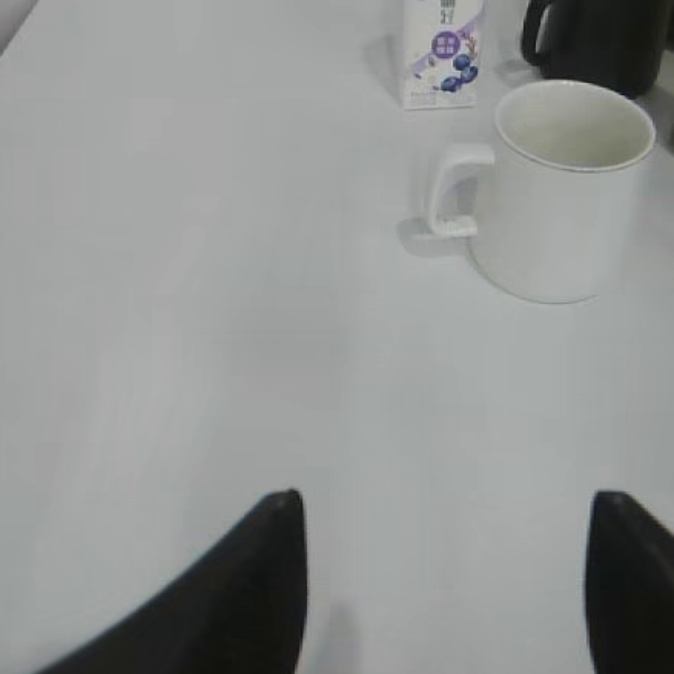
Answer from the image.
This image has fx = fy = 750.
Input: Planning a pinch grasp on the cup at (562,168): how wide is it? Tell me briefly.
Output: Something like 4.0 inches.
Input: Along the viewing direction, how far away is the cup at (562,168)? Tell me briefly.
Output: About 14.0 inches from the camera.
